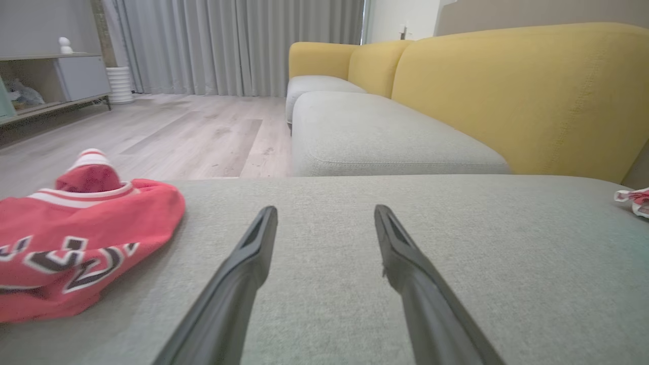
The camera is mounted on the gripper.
Checking: how far is the spot at (x=277, y=147) from my camera right now?

161.1 cm

From the camera's viewpoint, is the spot at (x=577, y=53) closer in than the spot at (x=133, y=327)?

no

Looking at this photo, what's the depth of the spot at (x=412, y=119)?

83.7 cm

In this picture, how far from the camera is the spot at (x=81, y=69)?

190.4 cm

